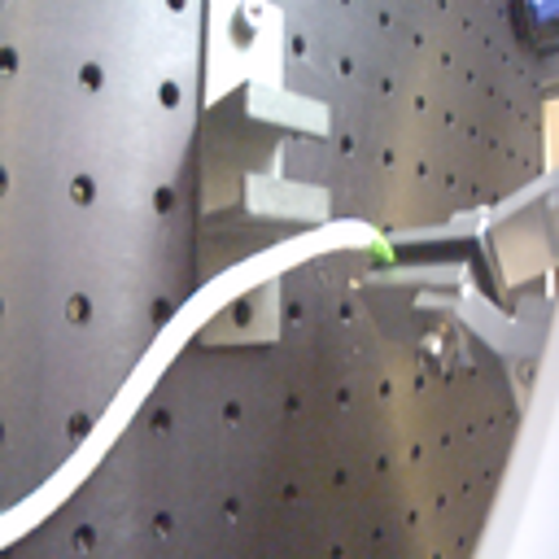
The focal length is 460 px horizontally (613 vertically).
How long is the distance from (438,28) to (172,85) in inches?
5.88

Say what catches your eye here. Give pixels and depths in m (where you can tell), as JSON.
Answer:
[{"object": "cable", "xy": [172, 342]}, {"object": "forked fixture", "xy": [264, 163], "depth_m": 0.143}]

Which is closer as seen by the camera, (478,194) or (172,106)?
(172,106)

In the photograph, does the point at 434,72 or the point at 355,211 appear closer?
the point at 355,211

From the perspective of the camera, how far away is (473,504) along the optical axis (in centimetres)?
23.6

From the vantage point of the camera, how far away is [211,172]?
132mm

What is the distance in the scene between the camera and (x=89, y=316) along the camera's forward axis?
0.115 m

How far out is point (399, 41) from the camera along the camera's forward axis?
0.192 metres

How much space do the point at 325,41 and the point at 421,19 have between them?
0.227ft

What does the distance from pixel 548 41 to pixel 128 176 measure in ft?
1.030

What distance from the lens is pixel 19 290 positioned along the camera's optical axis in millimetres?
103

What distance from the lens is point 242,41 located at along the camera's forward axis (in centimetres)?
13.9

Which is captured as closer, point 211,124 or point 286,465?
point 211,124

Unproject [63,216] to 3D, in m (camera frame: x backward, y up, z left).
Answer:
(-0.110, 0.013, 0.057)

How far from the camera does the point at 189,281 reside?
0.133 m

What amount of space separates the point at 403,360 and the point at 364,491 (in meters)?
0.046

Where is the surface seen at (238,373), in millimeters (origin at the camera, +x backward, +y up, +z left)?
(-143, -21, 14)

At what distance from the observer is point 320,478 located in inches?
6.48
